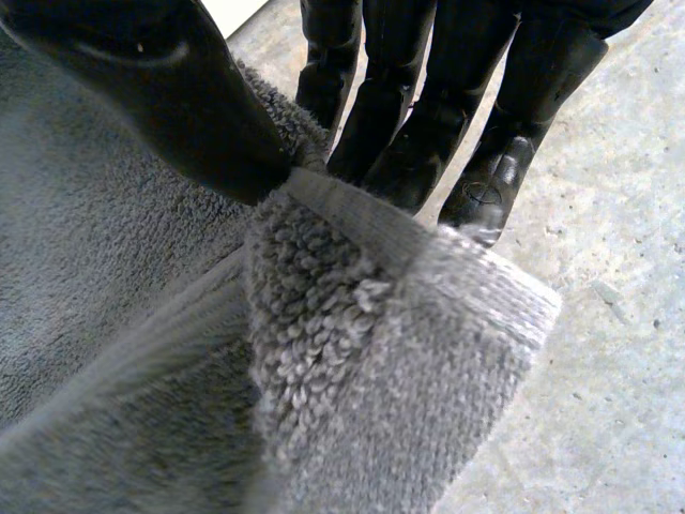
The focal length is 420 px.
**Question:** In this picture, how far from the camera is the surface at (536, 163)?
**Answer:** 68.4 cm.

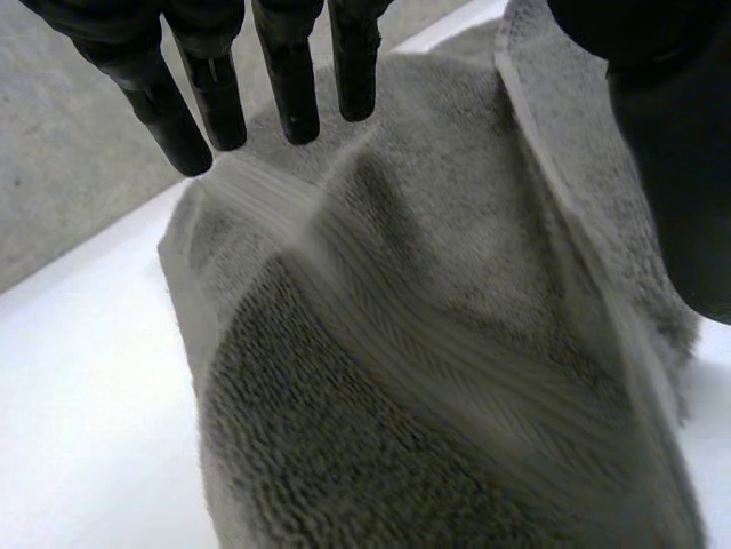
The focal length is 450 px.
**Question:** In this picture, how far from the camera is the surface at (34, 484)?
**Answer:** 33.6 cm.

